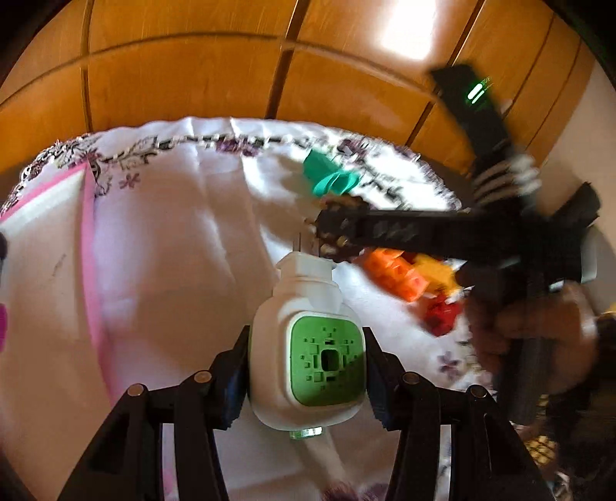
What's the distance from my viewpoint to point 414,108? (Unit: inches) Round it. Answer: The camera is 18 inches from point 414,108.
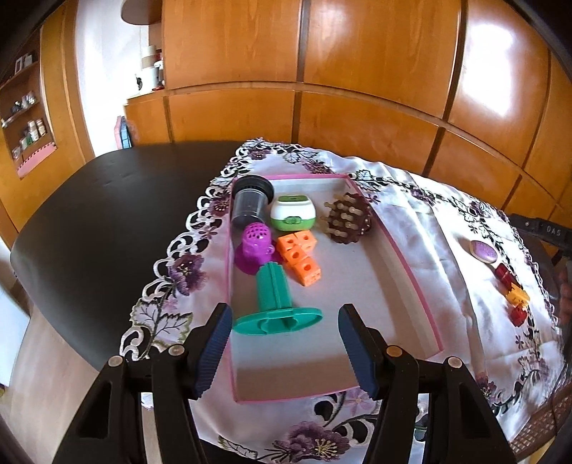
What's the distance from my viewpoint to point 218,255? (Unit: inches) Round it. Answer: The camera is 10 inches from point 218,255.
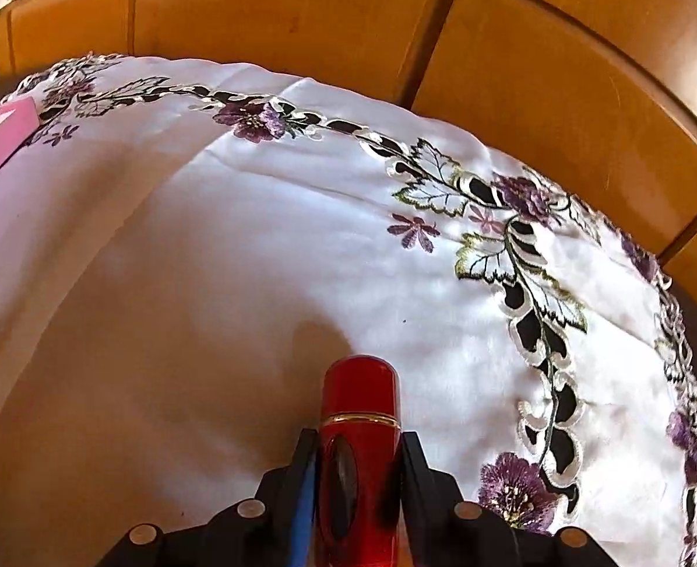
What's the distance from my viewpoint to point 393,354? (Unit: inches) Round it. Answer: The camera is 6 inches from point 393,354.
